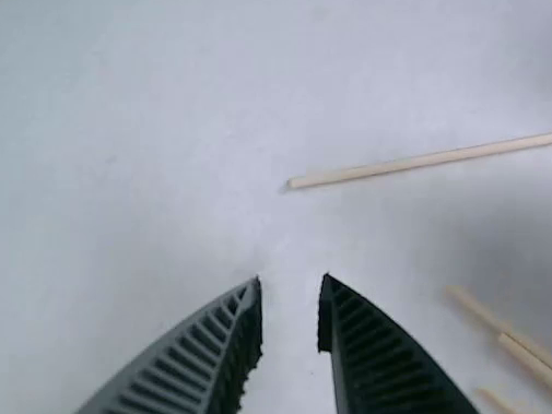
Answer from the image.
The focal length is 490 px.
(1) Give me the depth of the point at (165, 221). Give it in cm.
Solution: approximately 26.1 cm
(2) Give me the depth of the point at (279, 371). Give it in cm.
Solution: approximately 20.7 cm
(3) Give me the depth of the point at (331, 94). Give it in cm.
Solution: approximately 28.6 cm
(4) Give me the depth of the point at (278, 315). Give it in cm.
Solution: approximately 22.0 cm
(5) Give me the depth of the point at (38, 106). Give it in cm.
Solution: approximately 33.2 cm
